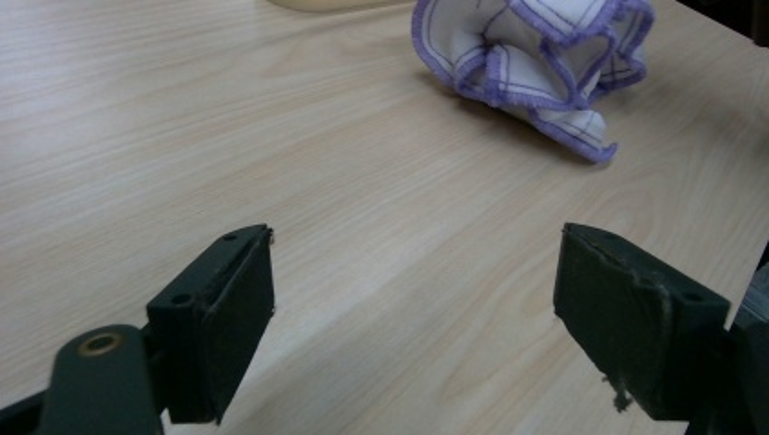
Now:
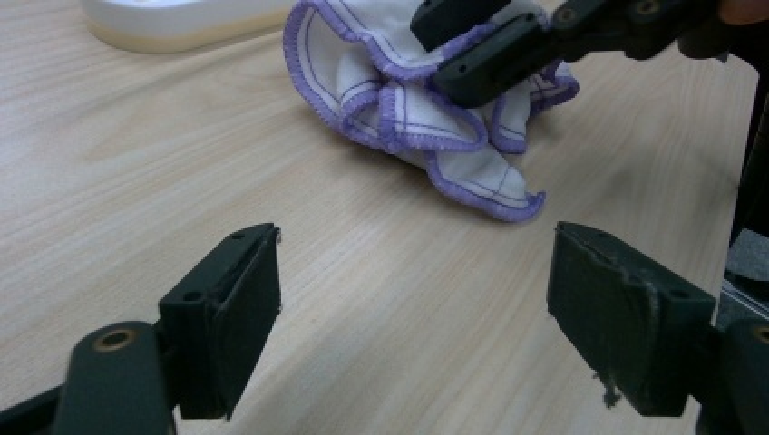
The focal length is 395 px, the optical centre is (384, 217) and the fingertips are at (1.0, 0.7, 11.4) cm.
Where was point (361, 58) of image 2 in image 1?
[472, 28]
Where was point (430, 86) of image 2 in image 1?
[544, 45]
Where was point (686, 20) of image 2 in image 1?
out of view
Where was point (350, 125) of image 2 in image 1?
[464, 85]
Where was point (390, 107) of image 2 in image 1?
[496, 69]
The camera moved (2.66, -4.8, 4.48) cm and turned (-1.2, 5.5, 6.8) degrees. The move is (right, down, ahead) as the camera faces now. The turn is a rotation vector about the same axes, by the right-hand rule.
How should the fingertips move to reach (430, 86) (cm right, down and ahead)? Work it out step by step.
In image 1: (544, 45)
Lens distortion: small
Without the rotation = (544, 45) rotated by (1.2, -5.5, -6.8) degrees = (482, 25)
Parallax in y = 25 - 86 = -61 px
Pixels from centre = 25 - 217 = -192 px
Depth = (focal length * move down - pixels from centre * move ahead) / parallax = (395 * (-4.8) - (-192) * 4.48) / (-61) = (-1896 - (-860.16)) / (-61) = -1035.84 / (-61) = 17.0 cm
Right of the camera = (x - centre x) * depth / focal length = (430 - 384) * 17.0 / 395 = 2.0 cm
Down from the camera = (y - centre y) * depth / focal length = (86 - 217) * 17.0 / 395 = -5.6 cm
Offset = (right, down, depth) - fingertips = (2.0, -5.6, 17.0) - (1.0, 0.7, 11.4) = (1.0, -6.3, 5.6) cm
Between the fingers? no
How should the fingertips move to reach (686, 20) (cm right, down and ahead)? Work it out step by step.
In image 1: out of view, so can't triangulate
Depth by eye: about 13.3 cm
Right of the camera = (x - centre x) * depth / focal length = (686 - 384) * 13.3 / 395 = 10.2 cm
Down from the camera = (y - centre y) * depth / focal length = (20 - 217) * 13.3 / 395 = -6.6 cm
Offset = (right, down, depth) - fingertips = (10.2, -6.6, 13.3) - (1.0, 0.7, 11.4) = (9.2, -7.3, 1.9) cm
Between the fingers? no
